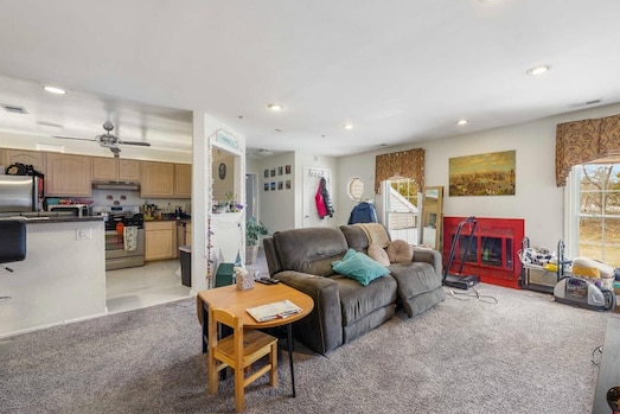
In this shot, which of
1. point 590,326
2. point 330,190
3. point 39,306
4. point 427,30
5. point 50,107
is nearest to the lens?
point 427,30

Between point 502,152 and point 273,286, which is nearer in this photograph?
point 273,286

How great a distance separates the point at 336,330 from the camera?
223cm

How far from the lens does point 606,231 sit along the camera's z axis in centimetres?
317

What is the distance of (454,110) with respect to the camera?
340cm

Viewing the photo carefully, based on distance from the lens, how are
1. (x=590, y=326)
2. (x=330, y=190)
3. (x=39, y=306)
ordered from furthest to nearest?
(x=330, y=190)
(x=39, y=306)
(x=590, y=326)

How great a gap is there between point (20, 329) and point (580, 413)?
4505 mm

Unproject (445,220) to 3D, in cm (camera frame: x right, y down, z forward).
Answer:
(246, 24, 471)

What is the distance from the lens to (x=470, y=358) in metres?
2.06

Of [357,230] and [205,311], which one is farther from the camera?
[357,230]

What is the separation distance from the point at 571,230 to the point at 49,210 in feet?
27.0

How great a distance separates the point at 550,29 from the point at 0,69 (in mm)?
4513

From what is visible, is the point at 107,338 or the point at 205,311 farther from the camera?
the point at 107,338

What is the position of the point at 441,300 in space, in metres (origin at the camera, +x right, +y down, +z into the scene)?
(1.62, 1.14, 3.19)

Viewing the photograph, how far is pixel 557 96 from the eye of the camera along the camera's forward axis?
2.85 meters

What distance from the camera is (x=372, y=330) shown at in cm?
260

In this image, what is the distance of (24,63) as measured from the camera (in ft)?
8.42

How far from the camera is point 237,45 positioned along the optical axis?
85.3 inches

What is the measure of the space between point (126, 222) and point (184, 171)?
5.04ft

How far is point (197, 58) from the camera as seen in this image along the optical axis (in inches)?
93.8

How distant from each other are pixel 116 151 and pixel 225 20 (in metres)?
3.18

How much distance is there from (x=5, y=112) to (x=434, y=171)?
6.44m

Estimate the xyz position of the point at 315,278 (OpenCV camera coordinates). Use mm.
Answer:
(70, 624, 2382)
